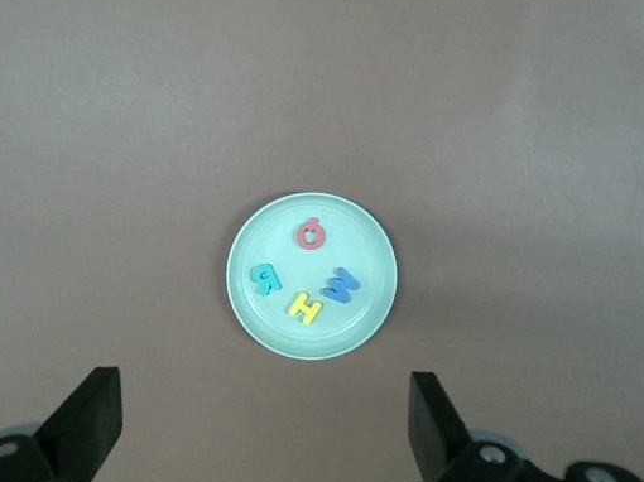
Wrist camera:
Input: How wide is the mint green plate, so I know how far to open the claw, in cm?
Output: 19.9
Input: I want to know how far the mint green plate is from the camera. Measure in cm.
Output: 58.7
